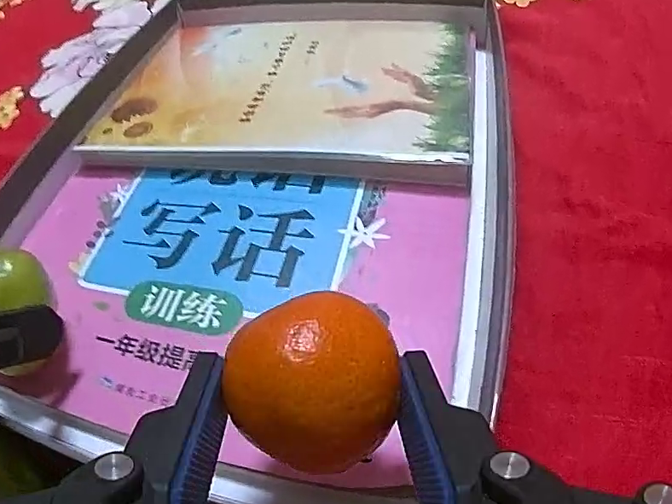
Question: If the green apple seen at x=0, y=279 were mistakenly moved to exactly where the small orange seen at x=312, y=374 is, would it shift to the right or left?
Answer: right

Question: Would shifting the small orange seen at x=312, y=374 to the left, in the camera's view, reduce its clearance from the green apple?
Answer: yes

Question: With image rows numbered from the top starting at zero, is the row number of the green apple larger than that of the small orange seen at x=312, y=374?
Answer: no

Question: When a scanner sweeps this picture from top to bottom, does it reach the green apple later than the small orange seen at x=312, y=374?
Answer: no

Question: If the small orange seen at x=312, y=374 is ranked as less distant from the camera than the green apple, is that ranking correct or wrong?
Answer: correct

